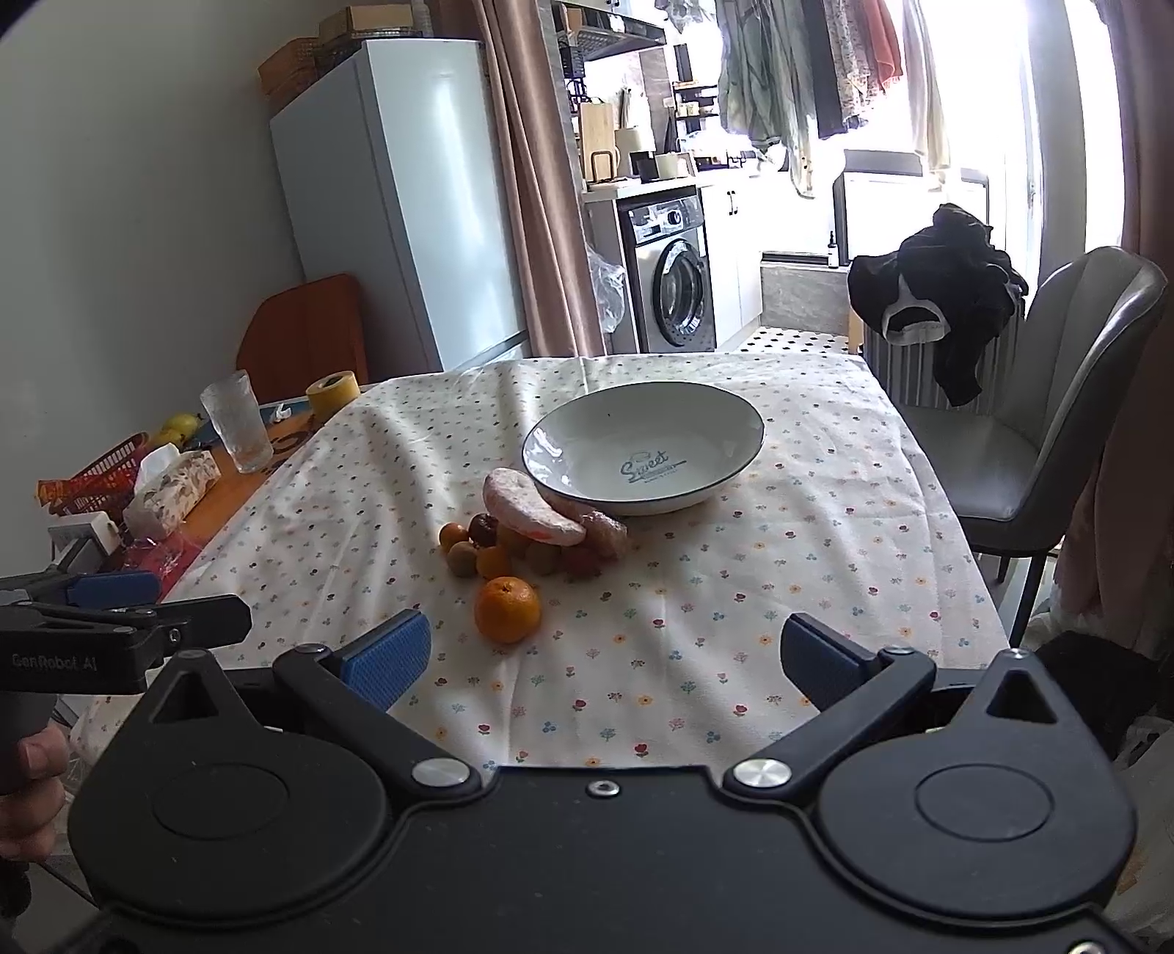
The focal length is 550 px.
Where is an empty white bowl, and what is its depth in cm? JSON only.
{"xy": [722, 430], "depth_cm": 47.0}
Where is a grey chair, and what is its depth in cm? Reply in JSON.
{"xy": [1063, 412], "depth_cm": 58.2}
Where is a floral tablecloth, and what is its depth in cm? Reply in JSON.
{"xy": [770, 588], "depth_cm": 33.1}
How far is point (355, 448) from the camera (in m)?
0.601
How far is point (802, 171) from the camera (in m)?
1.770
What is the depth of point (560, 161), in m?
1.290
